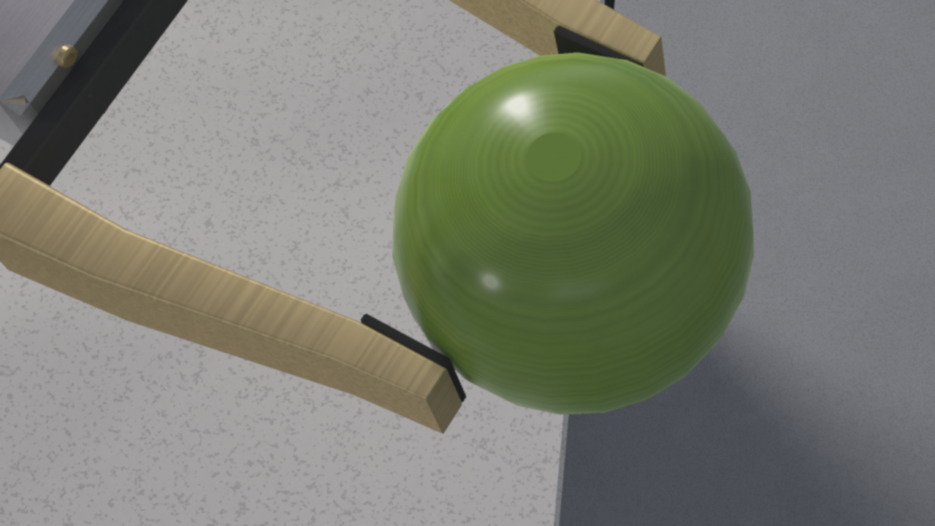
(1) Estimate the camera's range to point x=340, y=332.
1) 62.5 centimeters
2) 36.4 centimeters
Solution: 2) 36.4 centimeters
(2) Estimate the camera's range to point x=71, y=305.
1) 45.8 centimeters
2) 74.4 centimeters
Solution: 2) 74.4 centimeters
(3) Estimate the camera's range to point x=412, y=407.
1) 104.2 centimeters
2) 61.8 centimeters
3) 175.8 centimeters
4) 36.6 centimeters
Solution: 4) 36.6 centimeters
